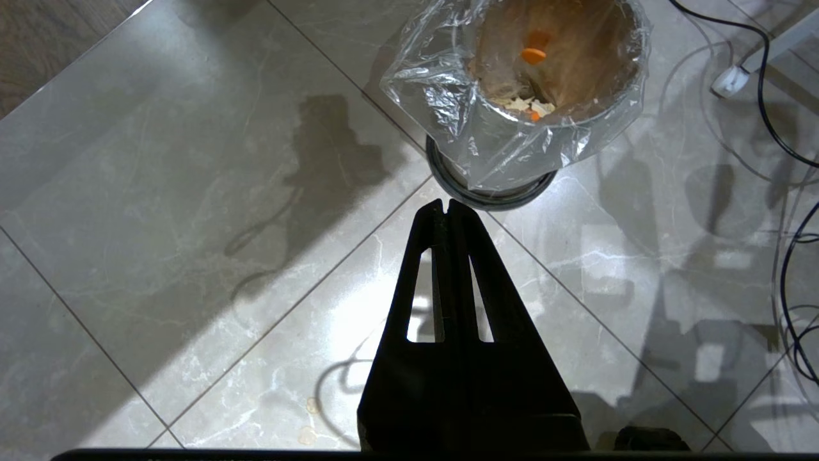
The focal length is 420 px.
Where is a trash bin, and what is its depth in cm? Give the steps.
Location: (512, 147)
Edge pixels: (386, 95), (643, 95)
Size in pixels = 643 − 386 = 257 px
Actual size ≈ 25.2 cm
Distance = focal length × actual size / size in pixels = 420 × 25.2 / 257 = 41.2 cm
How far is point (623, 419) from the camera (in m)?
0.651
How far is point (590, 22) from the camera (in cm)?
47.3
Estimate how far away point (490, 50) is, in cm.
55.1
